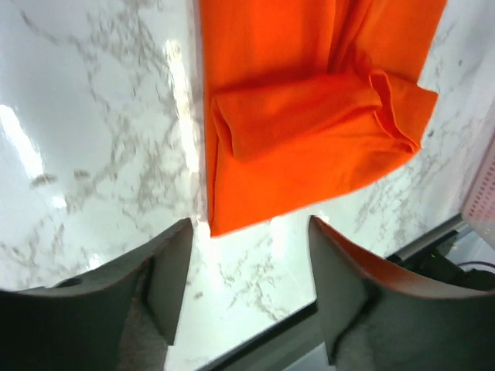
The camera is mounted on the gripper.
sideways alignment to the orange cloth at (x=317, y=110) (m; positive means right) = +0.045
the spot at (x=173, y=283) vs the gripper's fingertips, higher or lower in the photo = lower
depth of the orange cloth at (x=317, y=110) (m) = 0.198
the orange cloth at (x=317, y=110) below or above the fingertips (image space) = above
